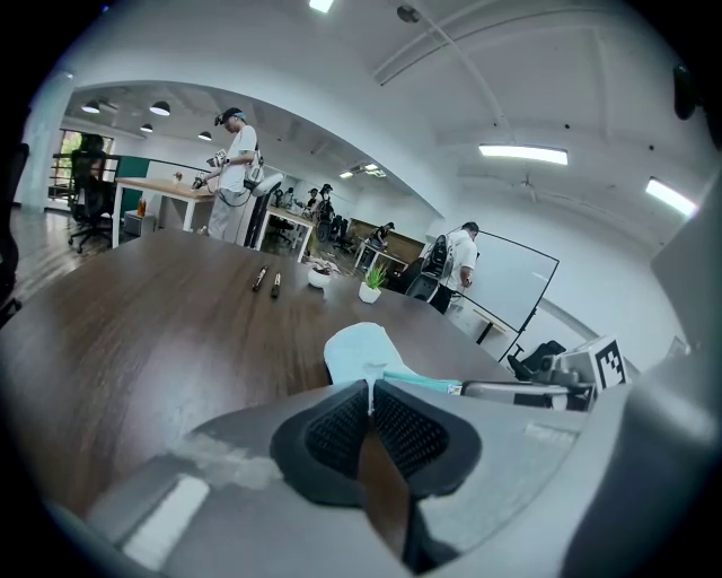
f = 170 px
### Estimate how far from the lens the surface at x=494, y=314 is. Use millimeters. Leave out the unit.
1610

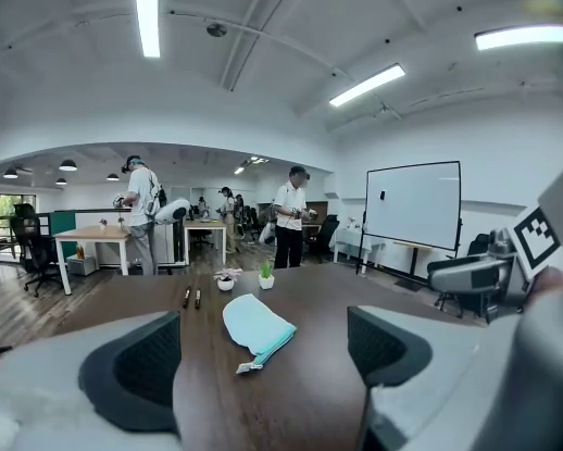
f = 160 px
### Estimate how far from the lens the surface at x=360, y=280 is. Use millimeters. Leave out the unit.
754

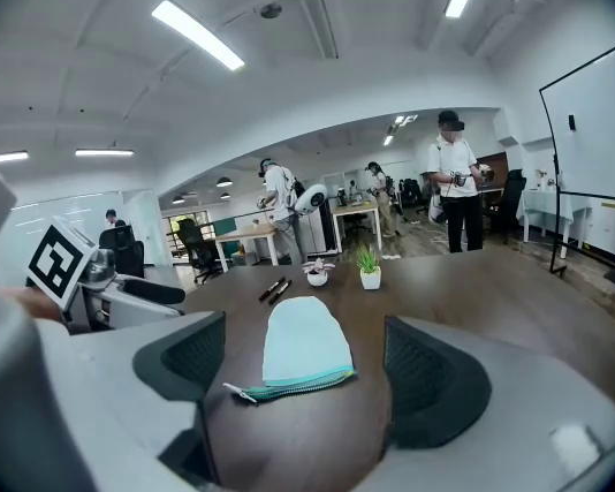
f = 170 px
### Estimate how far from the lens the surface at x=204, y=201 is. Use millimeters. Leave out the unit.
4645

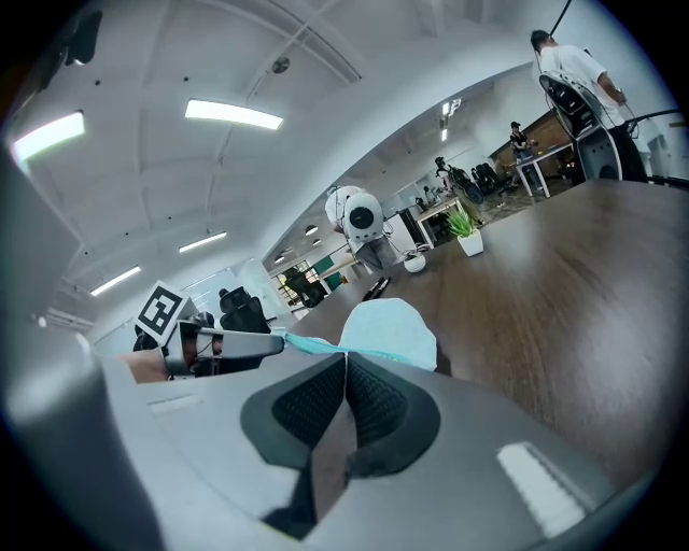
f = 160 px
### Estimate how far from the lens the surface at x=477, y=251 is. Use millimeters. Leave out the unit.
315

